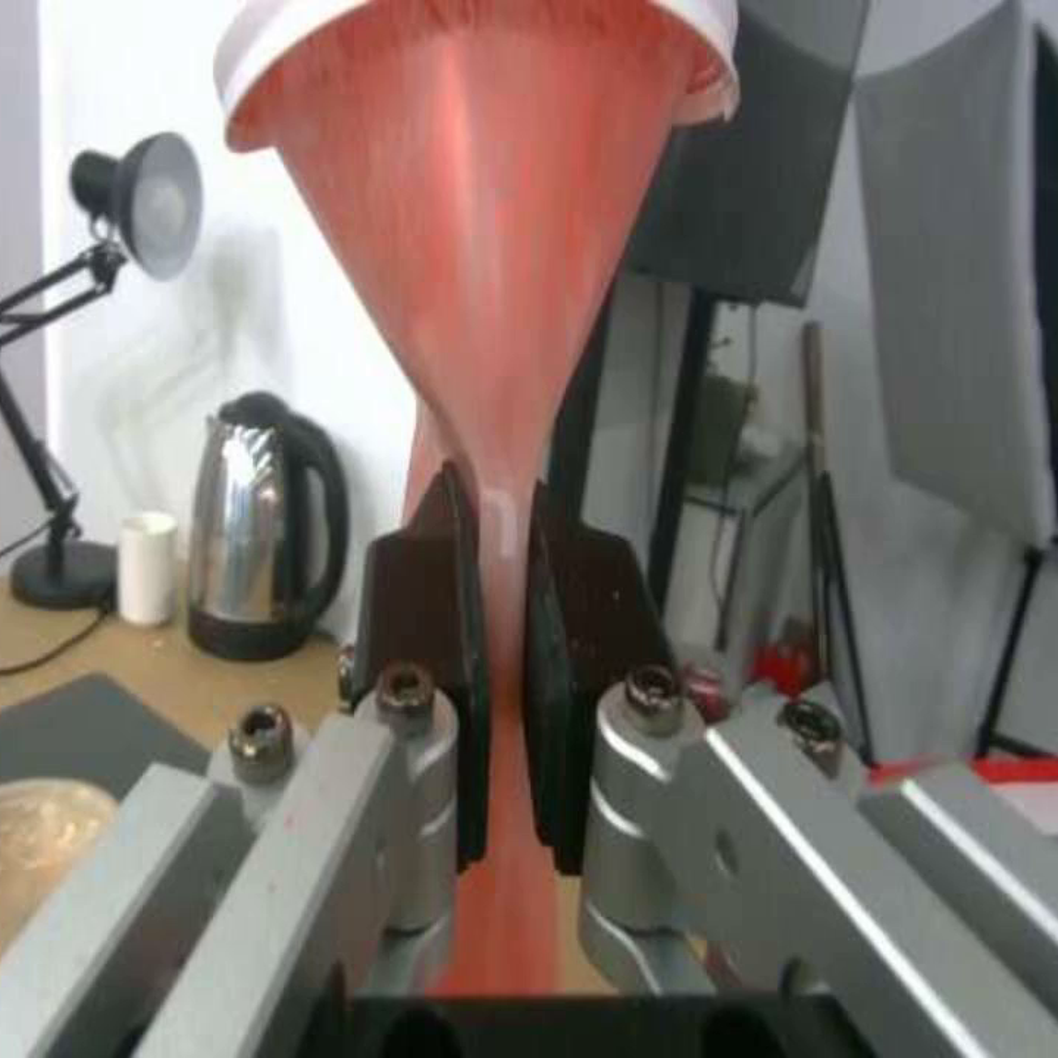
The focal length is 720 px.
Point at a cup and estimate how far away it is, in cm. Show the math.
Pixel: (147, 534)
Edge pixels: (118, 568), (174, 568)
Size in pixels = 174 − 118 = 56 px
Actual size ≈ 6.7 cm
Depth = focal length × actual size / size in pixels = 720 × 6.7 / 56 = 86.1 cm
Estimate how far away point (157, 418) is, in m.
1.14
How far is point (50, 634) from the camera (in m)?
0.87
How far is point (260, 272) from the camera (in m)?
0.95
